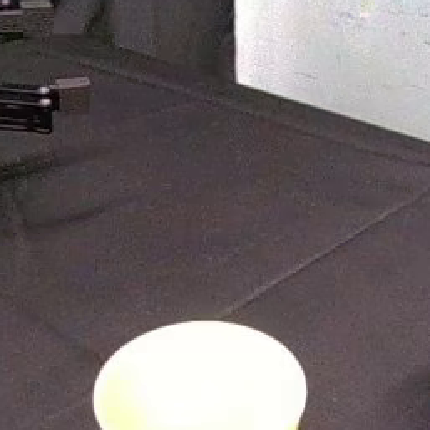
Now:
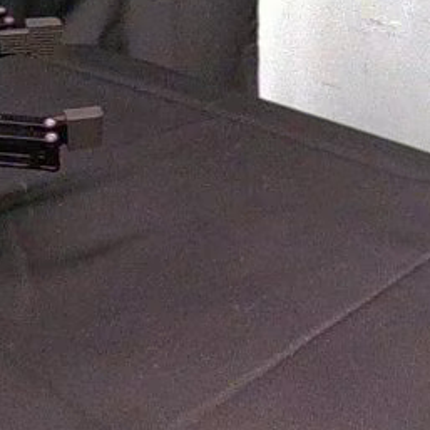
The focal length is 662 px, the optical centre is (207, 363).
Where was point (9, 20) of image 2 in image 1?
[5, 2]
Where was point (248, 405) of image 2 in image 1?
hidden
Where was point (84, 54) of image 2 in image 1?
[73, 43]
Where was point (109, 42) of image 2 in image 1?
[96, 33]
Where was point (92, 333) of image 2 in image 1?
[82, 281]
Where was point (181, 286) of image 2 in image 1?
[161, 242]
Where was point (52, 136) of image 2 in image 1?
[46, 101]
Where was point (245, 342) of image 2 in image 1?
[217, 286]
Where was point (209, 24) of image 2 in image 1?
[190, 16]
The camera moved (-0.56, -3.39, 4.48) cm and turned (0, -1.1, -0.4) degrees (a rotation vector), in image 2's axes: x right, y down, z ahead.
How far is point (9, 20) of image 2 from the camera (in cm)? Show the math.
Match in image 1: (5, 2)
Lens distortion: too large to triangulate
Depth by eye ≈ 34.6 cm
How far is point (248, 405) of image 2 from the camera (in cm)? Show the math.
Match in image 1: hidden, so can't triangulate
Depth by eye ≈ 30.5 cm
